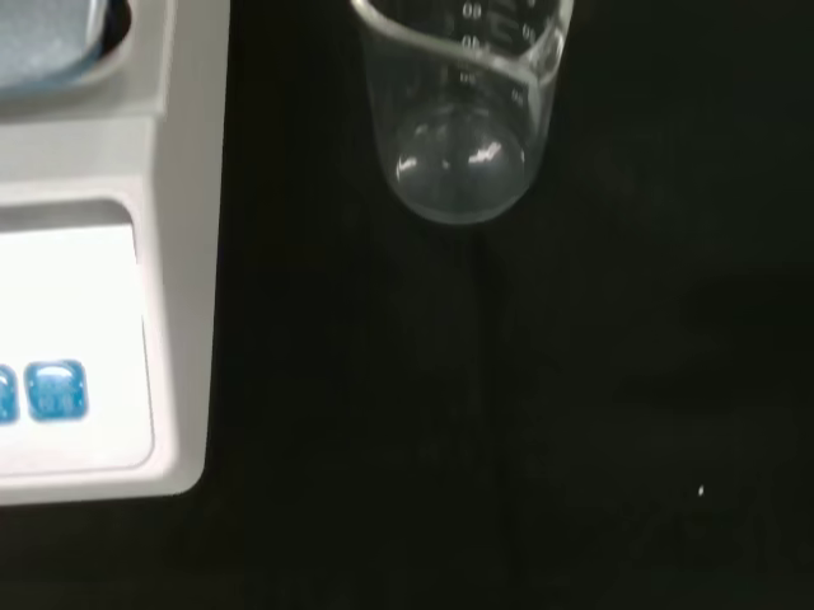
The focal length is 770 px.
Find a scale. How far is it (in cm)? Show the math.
Position in the image: (111, 149)
Opposite edges: (114, 45), (114, 497)
Span in pixels = 497 - 45 = 452 px
Actual span ~ 10.5 cm
Distance = focal length * actual span / span in pixels = 770 * 10.5 / 452 = 17.9 cm
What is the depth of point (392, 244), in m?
0.232
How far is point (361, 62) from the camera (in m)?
0.261
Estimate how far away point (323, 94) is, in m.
0.256
